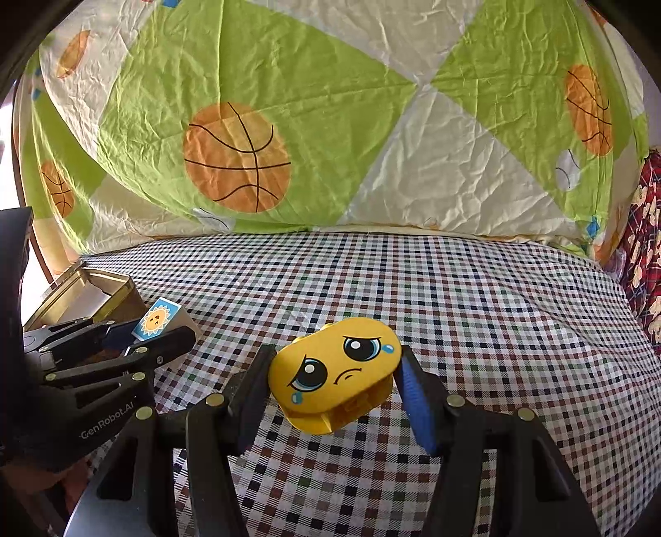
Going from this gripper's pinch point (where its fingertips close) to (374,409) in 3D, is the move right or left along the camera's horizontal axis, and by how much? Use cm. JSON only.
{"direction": "right", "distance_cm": 2.6}

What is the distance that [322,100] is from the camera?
0.235 m

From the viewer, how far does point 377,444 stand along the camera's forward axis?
13.0cm

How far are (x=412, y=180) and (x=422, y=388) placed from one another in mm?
270

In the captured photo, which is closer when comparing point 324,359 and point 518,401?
point 324,359

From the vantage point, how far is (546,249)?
28.0 cm

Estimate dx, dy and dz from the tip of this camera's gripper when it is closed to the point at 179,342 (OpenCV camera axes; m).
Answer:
(-0.101, 0.001, 0.011)

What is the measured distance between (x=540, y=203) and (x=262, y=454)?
437mm

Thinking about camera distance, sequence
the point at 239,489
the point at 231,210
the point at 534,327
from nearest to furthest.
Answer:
the point at 239,489
the point at 534,327
the point at 231,210

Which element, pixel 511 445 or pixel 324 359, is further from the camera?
pixel 324 359

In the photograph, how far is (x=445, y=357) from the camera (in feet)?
0.586

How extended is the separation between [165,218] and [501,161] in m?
0.526

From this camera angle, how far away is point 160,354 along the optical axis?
0.119 m

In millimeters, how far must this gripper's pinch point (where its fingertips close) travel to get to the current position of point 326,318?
96

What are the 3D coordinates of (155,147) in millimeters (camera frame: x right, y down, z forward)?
(-261, -201, 263)

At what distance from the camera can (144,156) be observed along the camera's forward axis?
0.270 meters

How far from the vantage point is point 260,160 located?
11.05 inches

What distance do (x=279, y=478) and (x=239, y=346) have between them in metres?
0.117

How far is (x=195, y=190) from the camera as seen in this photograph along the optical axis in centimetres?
30.8

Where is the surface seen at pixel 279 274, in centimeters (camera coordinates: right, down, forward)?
(-6.2, -1.1, 28.6)

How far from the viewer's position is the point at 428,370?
0.555 ft

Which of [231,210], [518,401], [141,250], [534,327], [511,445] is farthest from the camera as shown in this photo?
[141,250]

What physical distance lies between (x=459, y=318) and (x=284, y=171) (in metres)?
0.257

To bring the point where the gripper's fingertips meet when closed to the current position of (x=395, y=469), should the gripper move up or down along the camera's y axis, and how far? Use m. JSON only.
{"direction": "down", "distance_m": 0.070}

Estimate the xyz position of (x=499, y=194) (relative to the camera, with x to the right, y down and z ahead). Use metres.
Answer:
(0.224, -0.121, 0.275)

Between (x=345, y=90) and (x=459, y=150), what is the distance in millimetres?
154

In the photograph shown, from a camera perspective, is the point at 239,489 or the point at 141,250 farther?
the point at 141,250
